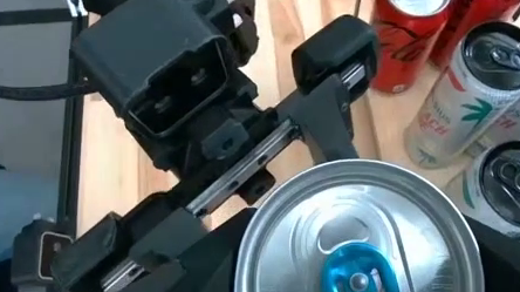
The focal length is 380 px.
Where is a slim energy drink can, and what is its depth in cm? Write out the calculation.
Location: (490, 76)
Endpoints: (441, 76), (496, 117)
Apparent size = sqrt((496 - 441)**2 + (117 - 76)**2) = 69 px
Actual size ~ 4.8 cm
Distance = focal length * actual size / apparent size = 380 * 4.8 / 69 = 26.4 cm
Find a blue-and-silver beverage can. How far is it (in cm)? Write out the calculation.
Location: (360, 285)
Endpoints: (237, 268), (480, 268)
Apparent size = 480 - 237 = 243 px
Actual size ~ 4.9 cm
Distance = focal length * actual size / apparent size = 380 * 4.9 / 243 = 7.7 cm
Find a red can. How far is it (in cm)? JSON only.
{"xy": [409, 14], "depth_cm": 30.3}
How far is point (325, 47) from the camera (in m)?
0.186
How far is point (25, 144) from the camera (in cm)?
131.5
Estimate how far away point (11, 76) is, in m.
1.412
